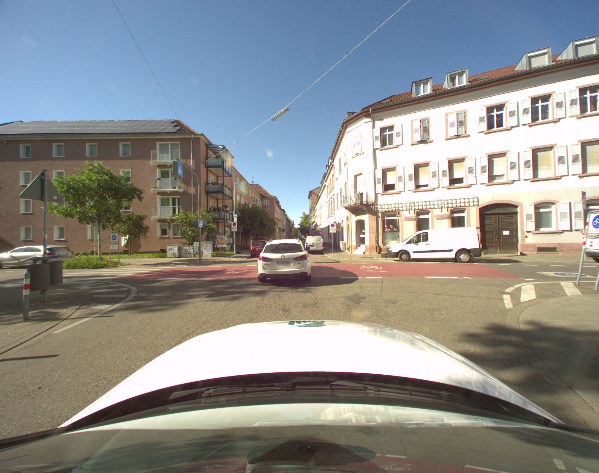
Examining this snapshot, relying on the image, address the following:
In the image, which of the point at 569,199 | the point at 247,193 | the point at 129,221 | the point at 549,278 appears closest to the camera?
the point at 549,278

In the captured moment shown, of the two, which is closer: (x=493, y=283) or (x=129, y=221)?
(x=493, y=283)

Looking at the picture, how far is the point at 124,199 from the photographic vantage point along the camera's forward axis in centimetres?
1464

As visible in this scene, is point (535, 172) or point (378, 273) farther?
point (535, 172)

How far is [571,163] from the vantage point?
47.1 feet

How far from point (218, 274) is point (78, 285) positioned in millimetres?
4513

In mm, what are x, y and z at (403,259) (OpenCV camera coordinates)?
(5975, 1415, 13400)

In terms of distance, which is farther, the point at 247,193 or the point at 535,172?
the point at 247,193

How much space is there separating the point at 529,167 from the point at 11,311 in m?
24.5

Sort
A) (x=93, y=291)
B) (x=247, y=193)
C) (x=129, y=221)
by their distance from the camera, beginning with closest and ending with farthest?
(x=93, y=291)
(x=129, y=221)
(x=247, y=193)

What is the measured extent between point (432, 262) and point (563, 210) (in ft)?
33.4

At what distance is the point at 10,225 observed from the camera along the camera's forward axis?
22.7 m

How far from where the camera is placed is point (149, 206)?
22907 mm

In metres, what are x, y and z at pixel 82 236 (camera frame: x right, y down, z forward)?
(-22.52, 0.15, 22.80)

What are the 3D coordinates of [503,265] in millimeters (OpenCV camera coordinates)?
(9547, 1444, 10692)

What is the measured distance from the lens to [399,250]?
44.7 ft

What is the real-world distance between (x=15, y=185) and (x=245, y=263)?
27768 millimetres

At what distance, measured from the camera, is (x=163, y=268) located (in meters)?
12.5

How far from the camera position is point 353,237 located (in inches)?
811

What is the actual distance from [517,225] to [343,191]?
14141 millimetres

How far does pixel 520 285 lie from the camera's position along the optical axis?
649cm

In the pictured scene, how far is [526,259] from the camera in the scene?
13209 millimetres

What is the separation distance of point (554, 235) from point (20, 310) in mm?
24703
